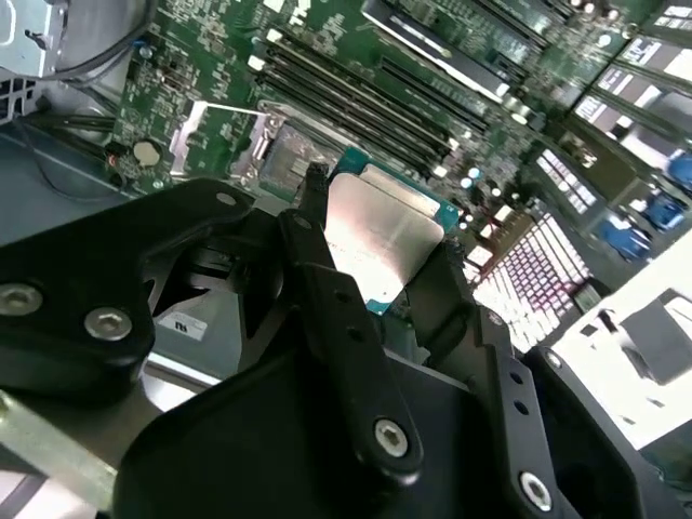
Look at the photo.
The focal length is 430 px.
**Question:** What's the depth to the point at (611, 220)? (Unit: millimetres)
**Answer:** approximately 224 millimetres

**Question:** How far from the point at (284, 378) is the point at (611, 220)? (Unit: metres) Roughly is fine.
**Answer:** approximately 0.22 metres

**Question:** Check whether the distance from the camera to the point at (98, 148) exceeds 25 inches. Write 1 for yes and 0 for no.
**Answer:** 0

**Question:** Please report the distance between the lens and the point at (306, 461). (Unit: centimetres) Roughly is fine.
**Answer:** approximately 6 centimetres

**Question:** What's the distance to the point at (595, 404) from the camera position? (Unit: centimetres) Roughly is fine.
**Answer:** approximately 10 centimetres

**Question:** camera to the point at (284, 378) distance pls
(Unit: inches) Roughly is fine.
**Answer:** approximately 3 inches

